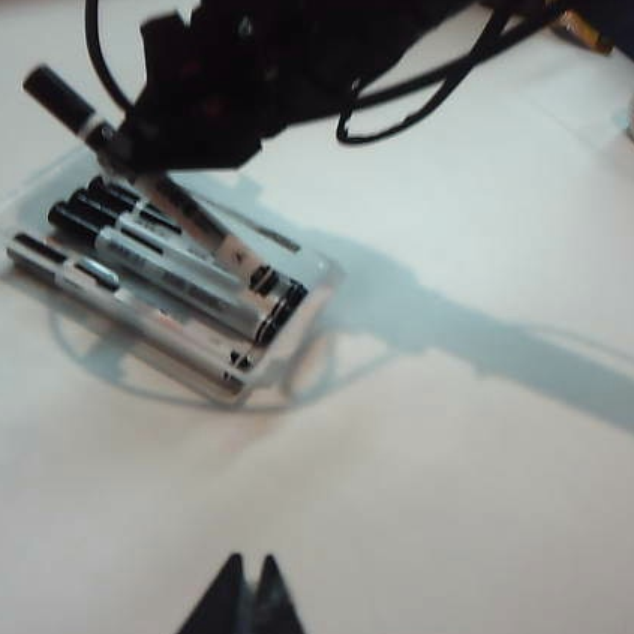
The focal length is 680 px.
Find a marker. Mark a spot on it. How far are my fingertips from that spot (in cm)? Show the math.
Where the fingertips would meet: pixel (248, 583), depth ≈ 9.5 cm
Marker: pixel (81, 278), depth ≈ 35.2 cm
Forward = object depth − fingertip depth = 35.2 − 9.5 = 25.7 cm
Right of the fingertips ≈ -11.2 cm
Down from the fingertips ≈ -5.5 cm
Total distance = √(forward² + right² + down²) = √(25.7² + (-11.2)² + (-5.5)²) = 28.6 cm
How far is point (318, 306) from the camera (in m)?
0.391
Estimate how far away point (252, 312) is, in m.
0.364
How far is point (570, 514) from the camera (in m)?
0.344
